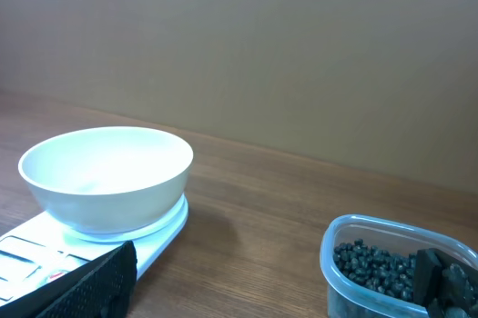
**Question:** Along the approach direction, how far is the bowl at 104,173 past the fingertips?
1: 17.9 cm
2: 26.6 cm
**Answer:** 2

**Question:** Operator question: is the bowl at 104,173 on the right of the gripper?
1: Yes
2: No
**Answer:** 2

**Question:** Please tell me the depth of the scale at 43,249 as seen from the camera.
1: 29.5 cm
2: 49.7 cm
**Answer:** 1

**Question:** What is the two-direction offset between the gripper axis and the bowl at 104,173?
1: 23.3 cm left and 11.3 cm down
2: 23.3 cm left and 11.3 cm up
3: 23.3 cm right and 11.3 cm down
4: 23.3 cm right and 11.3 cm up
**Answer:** 1

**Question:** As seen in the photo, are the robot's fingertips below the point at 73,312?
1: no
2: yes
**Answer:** 1

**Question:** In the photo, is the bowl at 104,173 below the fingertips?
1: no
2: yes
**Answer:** 1

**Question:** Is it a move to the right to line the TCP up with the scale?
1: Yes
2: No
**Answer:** 2

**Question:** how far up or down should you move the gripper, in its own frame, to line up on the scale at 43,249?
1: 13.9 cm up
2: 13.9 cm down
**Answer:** 2

